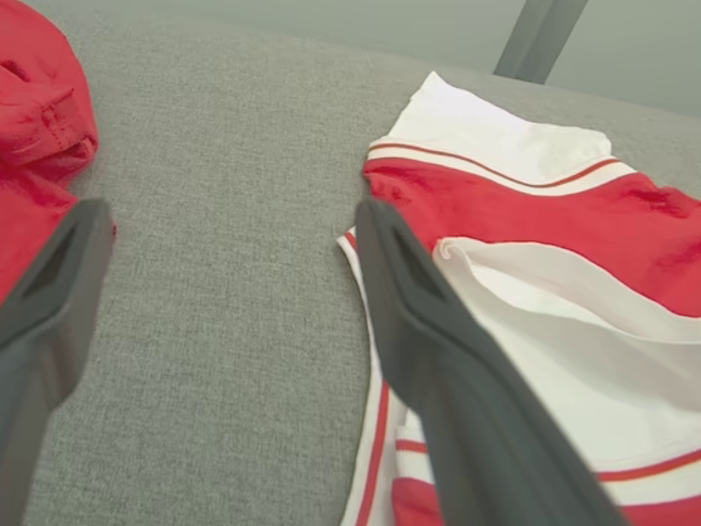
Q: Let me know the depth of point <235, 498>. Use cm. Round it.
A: Around 21 cm.
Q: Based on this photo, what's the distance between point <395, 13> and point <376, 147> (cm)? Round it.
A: It comes to 50 cm.
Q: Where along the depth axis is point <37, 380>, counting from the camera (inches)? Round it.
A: It's about 3 in away.
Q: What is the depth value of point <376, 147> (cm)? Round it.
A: About 35 cm from the camera.
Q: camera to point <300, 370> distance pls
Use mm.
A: About 245 mm.
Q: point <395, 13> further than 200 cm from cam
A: Nope
